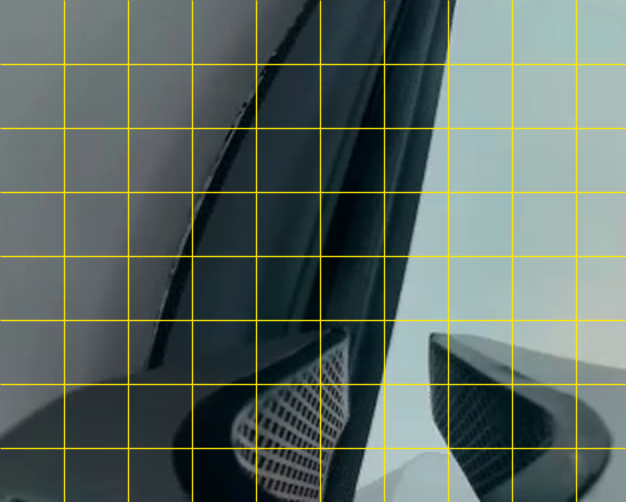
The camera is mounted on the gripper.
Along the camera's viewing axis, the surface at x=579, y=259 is 19.2 cm out.
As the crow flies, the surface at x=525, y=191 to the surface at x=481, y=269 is 8.2 cm.
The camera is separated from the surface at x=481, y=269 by 21.5 cm.
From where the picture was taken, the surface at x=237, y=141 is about 24.2 cm away.
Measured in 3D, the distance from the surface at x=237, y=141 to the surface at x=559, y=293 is 29.2 cm.
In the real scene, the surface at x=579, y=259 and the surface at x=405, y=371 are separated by 17.0 cm, point to point.
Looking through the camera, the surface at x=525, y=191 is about 21.4 cm away.
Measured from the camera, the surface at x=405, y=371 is 21.8 cm away.
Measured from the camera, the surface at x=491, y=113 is 23.3 cm away.
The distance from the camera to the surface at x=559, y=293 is 19.4 cm.
